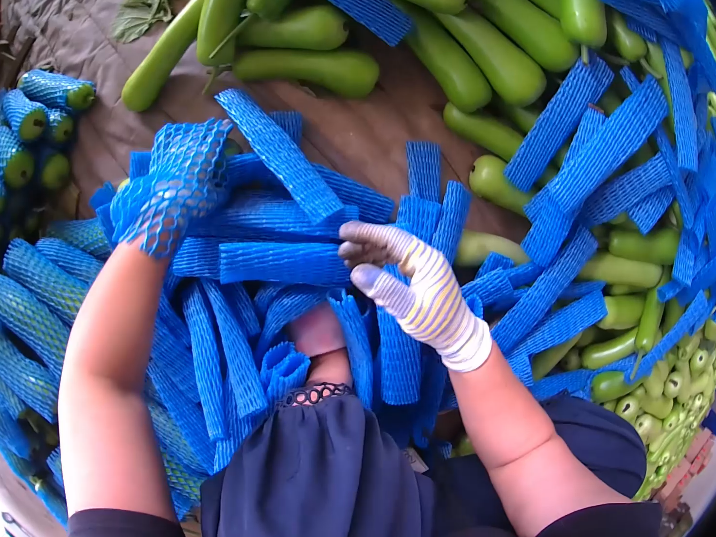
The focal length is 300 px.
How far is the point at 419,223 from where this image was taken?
0.404 metres

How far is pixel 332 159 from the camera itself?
421mm

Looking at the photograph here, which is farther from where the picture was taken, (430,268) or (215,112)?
(215,112)

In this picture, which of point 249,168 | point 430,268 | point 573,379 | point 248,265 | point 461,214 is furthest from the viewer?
point 573,379

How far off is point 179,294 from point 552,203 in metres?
0.572

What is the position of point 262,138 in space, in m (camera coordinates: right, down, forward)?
(-0.113, -0.156, 0.323)

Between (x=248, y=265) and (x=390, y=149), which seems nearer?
(x=248, y=265)

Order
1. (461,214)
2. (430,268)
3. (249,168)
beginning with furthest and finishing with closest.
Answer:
(461,214) → (249,168) → (430,268)

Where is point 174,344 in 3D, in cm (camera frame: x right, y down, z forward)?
(-25.1, 11.1, 35.0)

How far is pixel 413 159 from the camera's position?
1.378 feet

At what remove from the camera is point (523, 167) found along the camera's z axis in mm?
366

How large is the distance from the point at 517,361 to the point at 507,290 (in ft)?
0.439

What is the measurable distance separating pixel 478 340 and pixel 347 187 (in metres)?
0.255

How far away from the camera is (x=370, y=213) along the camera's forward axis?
41.5 centimetres

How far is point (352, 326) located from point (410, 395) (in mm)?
134

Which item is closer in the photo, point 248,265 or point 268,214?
point 248,265

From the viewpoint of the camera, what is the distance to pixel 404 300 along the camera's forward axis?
0.740ft

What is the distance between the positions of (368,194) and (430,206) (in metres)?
0.093

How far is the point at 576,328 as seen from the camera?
0.407m

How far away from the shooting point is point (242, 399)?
0.318 metres

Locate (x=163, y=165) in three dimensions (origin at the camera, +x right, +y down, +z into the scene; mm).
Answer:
(-221, -117, 275)

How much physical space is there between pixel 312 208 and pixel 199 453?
412 millimetres

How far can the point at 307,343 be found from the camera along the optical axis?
41.0 centimetres
